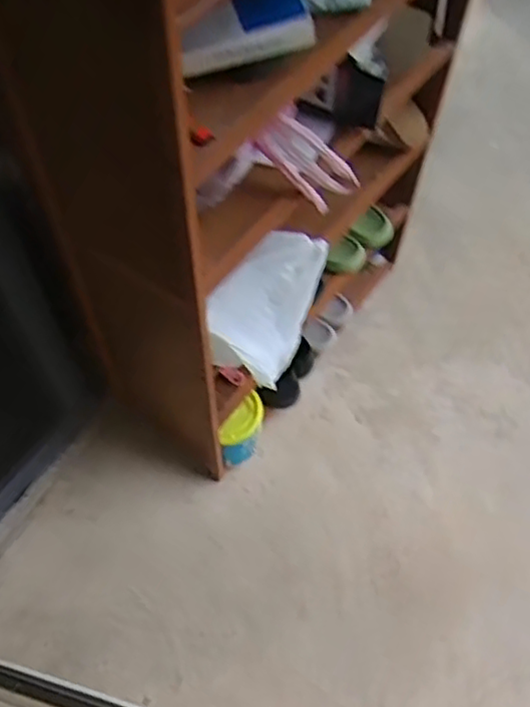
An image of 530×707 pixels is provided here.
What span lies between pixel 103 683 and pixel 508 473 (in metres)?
0.856

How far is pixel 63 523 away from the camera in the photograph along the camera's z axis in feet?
4.122

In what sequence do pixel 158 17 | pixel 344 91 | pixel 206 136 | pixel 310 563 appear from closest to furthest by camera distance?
pixel 158 17 < pixel 206 136 < pixel 344 91 < pixel 310 563

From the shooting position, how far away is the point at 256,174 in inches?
38.07

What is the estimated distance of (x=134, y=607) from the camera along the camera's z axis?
1.189 meters

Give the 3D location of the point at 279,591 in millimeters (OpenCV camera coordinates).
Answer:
(26, 436, 1208)

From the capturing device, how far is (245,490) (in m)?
1.308

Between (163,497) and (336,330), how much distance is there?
1.741 feet

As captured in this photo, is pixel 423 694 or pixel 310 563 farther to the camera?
pixel 310 563

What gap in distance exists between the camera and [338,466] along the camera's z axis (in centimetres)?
134.3

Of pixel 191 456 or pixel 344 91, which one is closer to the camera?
pixel 344 91

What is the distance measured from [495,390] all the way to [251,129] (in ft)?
2.987

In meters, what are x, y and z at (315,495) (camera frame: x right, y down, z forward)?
(0.100, 0.283, 1.317)

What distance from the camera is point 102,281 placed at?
1071 mm

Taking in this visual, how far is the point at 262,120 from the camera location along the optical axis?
32.84 inches

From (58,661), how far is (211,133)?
3.078 ft

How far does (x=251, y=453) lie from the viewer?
1339 mm

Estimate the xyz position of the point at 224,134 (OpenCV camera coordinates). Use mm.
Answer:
(-46, -248, 769)

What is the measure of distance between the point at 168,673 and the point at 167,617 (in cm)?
9.3

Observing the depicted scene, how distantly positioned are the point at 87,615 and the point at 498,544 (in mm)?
778

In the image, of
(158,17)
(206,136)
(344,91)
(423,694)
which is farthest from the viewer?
(423,694)

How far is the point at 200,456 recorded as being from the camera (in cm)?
130.3
